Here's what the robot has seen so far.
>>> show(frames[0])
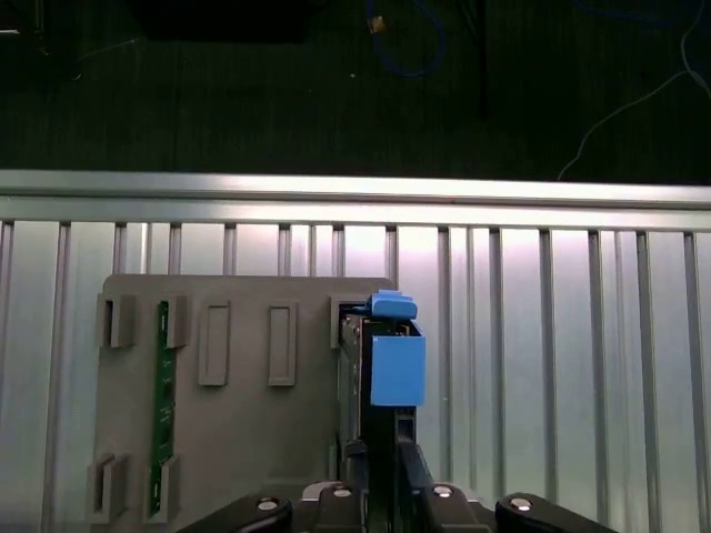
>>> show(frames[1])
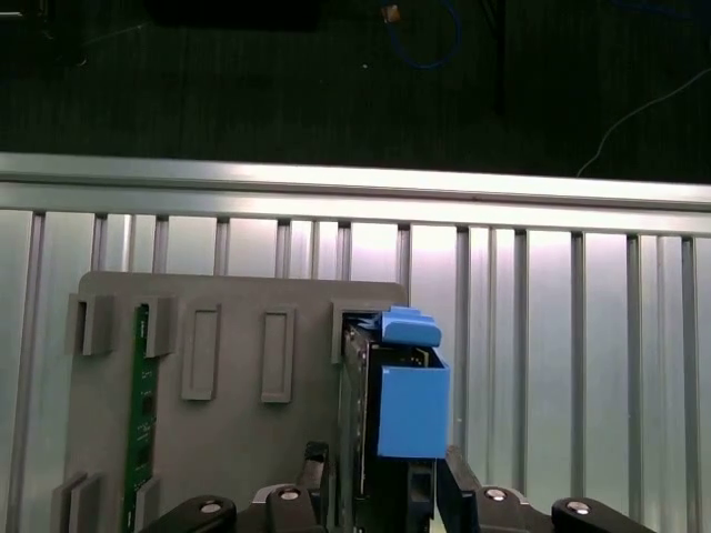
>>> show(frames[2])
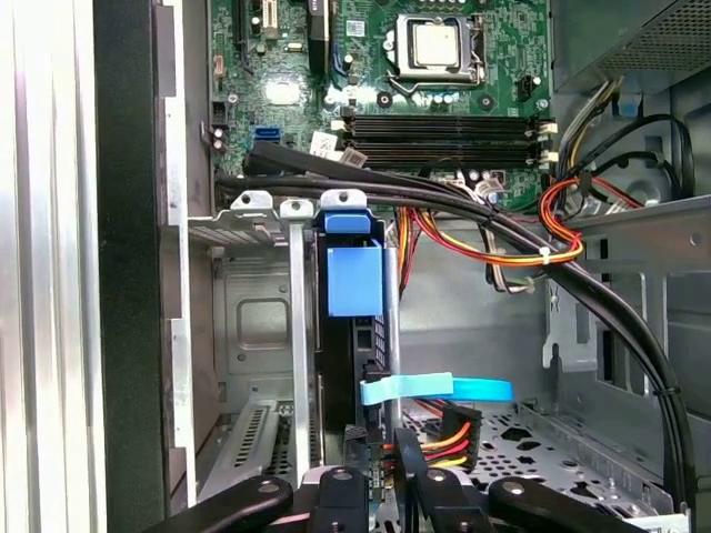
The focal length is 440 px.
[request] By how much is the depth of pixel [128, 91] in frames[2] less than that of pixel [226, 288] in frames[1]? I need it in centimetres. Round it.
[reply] 13 cm
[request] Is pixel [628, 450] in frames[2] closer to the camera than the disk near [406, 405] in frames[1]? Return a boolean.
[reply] false
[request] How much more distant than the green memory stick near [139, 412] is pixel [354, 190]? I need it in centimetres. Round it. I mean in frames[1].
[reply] 4 cm
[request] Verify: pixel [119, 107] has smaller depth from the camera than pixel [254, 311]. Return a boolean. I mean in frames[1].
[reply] false
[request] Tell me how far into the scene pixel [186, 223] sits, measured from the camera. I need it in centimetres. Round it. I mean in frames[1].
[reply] 28 cm
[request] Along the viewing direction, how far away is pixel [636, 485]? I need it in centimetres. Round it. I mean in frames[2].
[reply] 20 cm
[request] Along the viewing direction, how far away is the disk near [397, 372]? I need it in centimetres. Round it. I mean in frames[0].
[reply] 16 cm
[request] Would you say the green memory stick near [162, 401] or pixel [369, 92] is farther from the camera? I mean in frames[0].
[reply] pixel [369, 92]
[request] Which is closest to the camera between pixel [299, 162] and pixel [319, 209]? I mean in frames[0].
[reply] pixel [319, 209]
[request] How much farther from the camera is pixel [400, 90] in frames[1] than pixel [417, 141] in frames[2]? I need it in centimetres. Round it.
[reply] 80 cm
